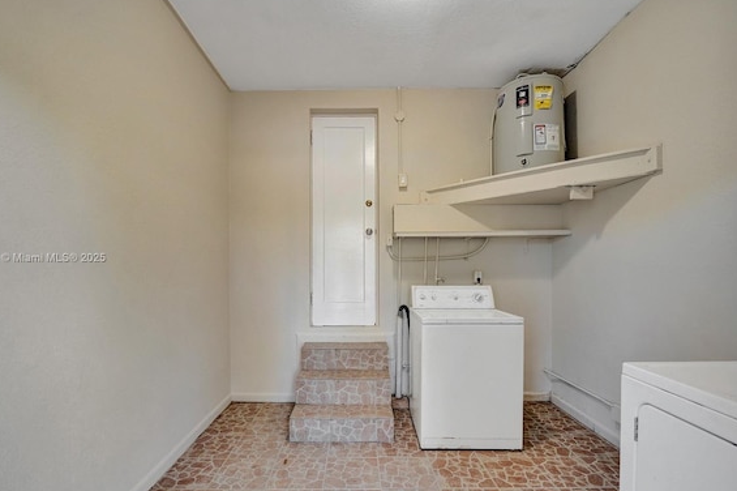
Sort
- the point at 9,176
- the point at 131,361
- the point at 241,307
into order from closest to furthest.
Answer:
1. the point at 9,176
2. the point at 131,361
3. the point at 241,307

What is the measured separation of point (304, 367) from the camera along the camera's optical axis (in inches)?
95.8

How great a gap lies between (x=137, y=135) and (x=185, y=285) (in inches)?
35.6

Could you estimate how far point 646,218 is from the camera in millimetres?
1787

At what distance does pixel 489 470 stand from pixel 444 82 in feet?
9.20

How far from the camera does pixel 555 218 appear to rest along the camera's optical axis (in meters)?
2.67

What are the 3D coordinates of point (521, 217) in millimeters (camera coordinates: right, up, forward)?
(1286, 228, 2687)

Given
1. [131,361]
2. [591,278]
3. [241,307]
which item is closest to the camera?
[131,361]

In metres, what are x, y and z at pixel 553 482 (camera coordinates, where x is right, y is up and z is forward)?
(1.00, -1.29, 1.66)

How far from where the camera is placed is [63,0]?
3.69 feet

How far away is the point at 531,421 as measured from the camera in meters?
2.30

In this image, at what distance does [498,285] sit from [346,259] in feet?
4.43

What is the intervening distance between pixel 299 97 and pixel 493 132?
1677mm

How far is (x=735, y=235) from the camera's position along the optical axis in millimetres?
1373

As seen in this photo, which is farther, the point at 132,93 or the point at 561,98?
the point at 561,98

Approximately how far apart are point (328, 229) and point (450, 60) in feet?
5.25

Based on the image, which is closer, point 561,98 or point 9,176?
point 9,176

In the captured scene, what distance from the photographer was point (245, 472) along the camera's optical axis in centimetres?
167

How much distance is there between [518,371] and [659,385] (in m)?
1.10

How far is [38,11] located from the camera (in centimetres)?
103

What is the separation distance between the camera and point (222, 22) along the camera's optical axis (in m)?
1.94

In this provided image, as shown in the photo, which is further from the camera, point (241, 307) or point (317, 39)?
point (241, 307)

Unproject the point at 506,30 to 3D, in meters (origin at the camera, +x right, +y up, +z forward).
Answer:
(0.88, 1.37, 2.08)
